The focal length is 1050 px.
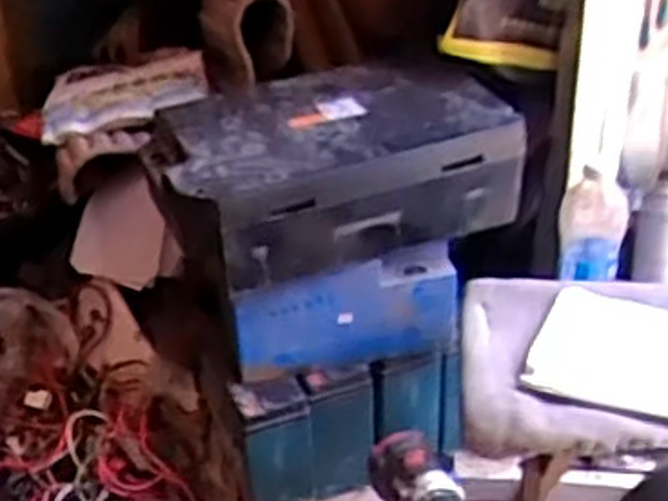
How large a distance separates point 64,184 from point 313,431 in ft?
1.397

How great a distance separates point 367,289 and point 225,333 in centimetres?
20.7

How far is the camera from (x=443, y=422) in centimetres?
122.1

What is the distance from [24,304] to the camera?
123.5 centimetres

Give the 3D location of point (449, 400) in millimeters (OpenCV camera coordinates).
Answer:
(132, 172, 1210)

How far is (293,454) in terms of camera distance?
3.688ft

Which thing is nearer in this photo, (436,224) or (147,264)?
(436,224)

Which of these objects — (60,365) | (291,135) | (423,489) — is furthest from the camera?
(60,365)

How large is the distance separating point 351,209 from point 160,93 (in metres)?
0.387

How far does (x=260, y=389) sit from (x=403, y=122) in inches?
12.11

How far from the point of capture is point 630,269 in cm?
128.9

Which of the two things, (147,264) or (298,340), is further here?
(147,264)

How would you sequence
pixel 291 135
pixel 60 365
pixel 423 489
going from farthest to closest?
pixel 60 365
pixel 291 135
pixel 423 489

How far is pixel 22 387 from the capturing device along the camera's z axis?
4.144ft

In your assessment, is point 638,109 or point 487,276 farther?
point 638,109

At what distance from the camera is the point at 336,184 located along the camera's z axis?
0.999 meters

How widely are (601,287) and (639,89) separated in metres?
0.313

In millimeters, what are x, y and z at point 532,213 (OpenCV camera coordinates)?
(234, -43, 1257)

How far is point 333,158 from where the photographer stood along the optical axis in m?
0.999

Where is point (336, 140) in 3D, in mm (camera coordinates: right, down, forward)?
(2, -107, 1031)

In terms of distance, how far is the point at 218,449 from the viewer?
1195 mm

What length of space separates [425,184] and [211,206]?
228mm

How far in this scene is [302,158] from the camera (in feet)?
3.312
